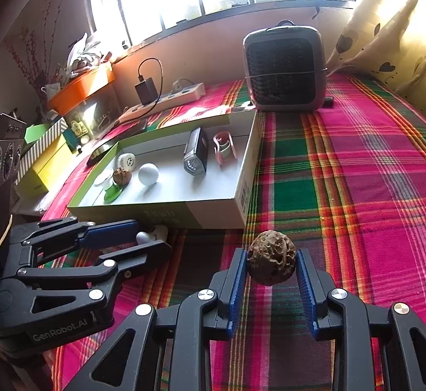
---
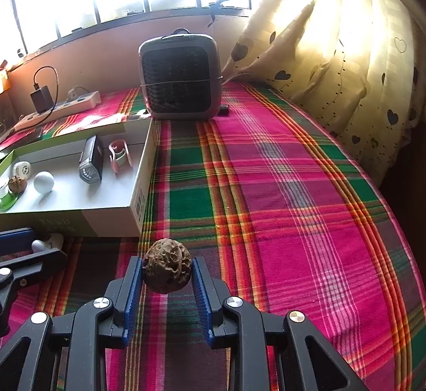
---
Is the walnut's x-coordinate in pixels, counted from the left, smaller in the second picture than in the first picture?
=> yes
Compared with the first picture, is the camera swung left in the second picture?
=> no
